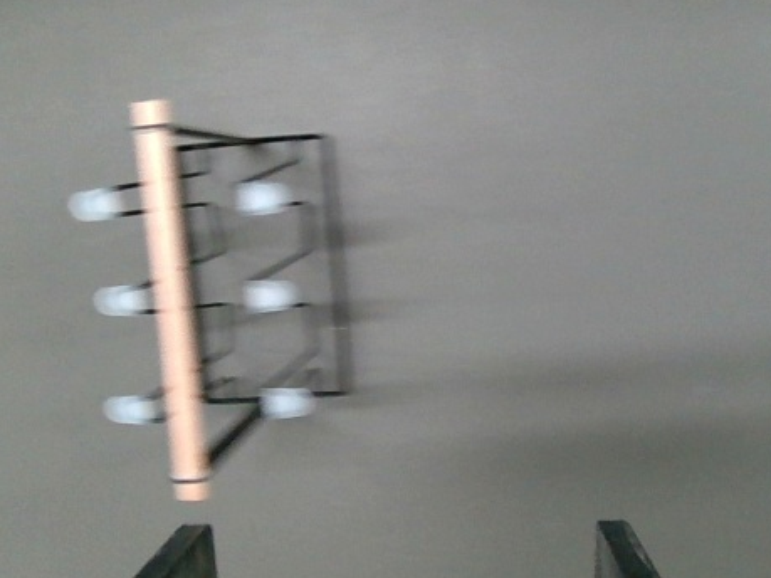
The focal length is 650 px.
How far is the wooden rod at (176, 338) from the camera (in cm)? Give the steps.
Physical span ≈ 24.7 cm
Opposite edges: (151, 102), (194, 499)
Span in the image = √((194 - 151)² + (499 - 102)²) = 399 px
Depth = focal length × physical span / span in the image = 650 × 24.7 / 399 = 40.2 cm
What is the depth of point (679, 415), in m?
0.57
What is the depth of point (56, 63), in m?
0.54
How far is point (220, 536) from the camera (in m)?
0.61
